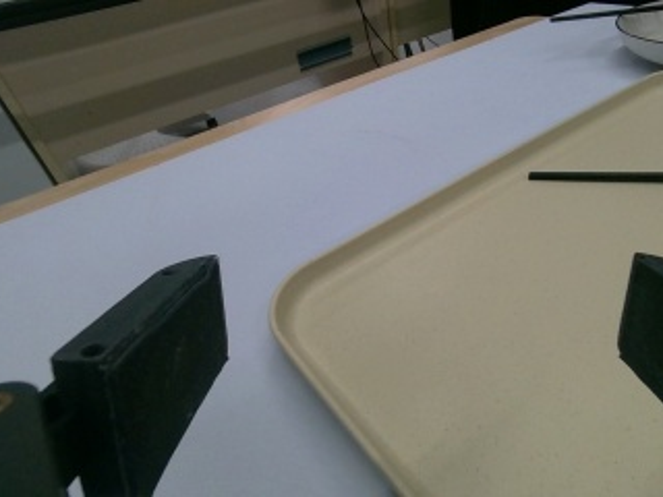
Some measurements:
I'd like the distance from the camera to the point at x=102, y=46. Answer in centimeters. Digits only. 116.5
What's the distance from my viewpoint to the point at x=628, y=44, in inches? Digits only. 14.5
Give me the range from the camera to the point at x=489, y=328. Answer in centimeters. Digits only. 18.4
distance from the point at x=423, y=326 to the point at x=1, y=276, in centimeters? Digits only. 26.6
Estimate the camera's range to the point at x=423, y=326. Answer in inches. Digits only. 7.6
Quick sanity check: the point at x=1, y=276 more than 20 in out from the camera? nope
